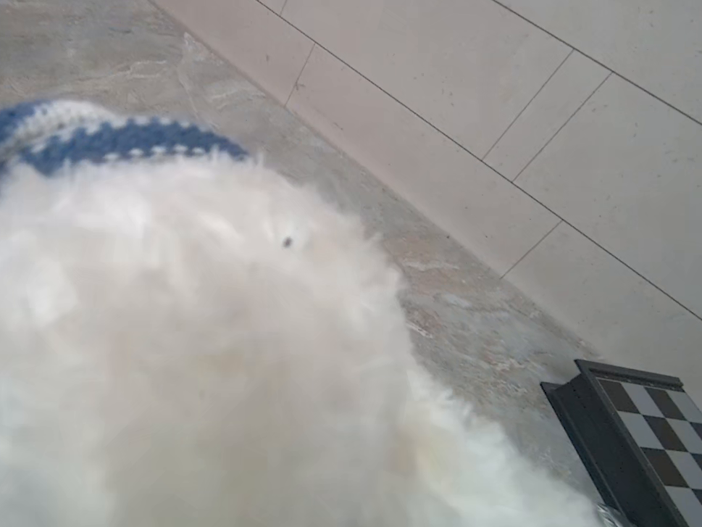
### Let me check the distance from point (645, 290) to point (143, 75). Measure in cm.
56.0 cm

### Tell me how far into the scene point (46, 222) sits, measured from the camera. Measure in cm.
5.7 cm

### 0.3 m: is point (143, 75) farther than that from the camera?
yes

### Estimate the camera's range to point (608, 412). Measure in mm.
465 mm

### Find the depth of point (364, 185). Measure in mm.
599 mm

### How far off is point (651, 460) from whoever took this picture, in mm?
456 mm

